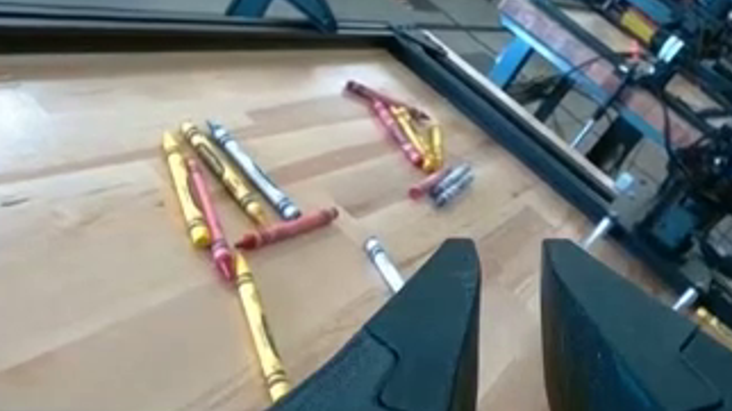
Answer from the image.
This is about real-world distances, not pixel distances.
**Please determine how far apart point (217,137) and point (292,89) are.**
14.7 centimetres

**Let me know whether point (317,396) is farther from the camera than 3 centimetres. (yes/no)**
yes

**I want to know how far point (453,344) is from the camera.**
7.2 centimetres

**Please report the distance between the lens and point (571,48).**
175.4 centimetres

